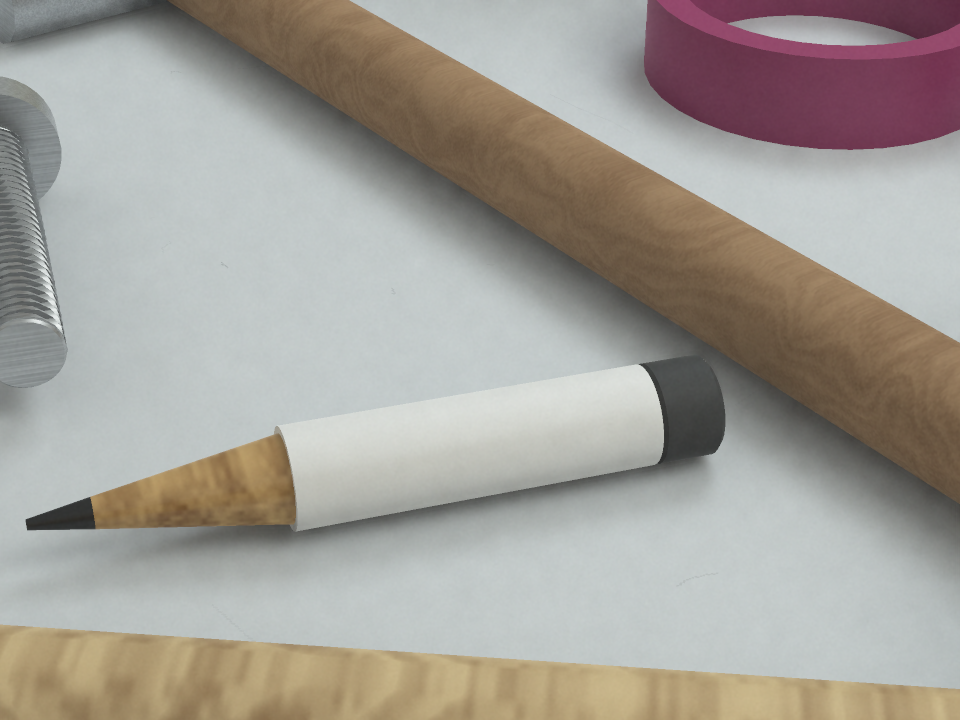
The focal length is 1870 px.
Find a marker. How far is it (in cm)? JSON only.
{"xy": [428, 453], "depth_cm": 32.7}
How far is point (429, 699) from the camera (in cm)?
26.1
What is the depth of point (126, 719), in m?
0.262
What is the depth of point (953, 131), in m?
0.468
